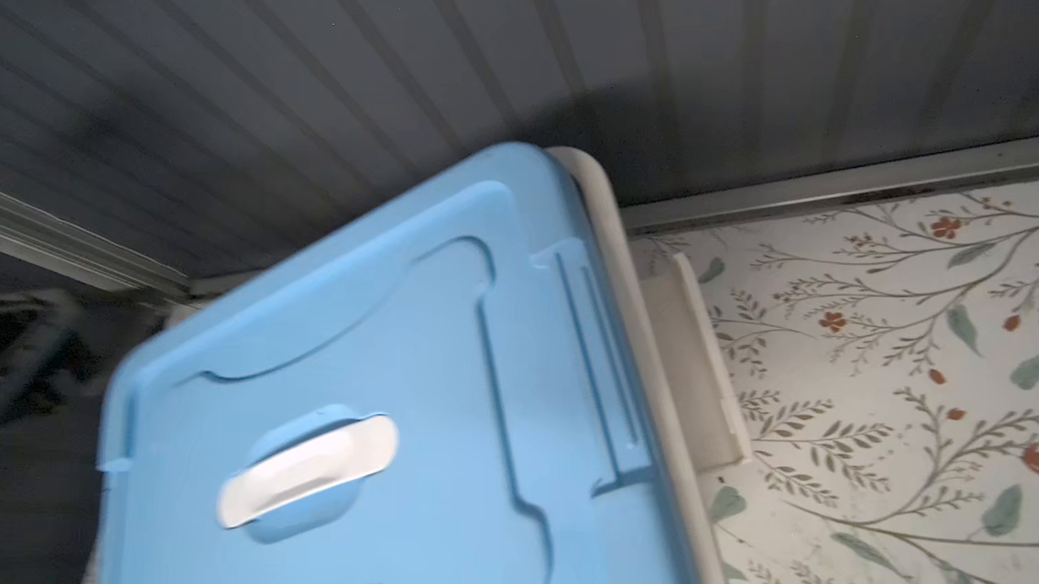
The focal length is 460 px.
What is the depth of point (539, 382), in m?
0.194
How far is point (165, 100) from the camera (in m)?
0.362
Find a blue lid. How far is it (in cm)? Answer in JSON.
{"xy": [441, 320], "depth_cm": 22.5}
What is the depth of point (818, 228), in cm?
34.4
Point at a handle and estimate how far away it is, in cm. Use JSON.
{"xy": [354, 451], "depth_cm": 21.6}
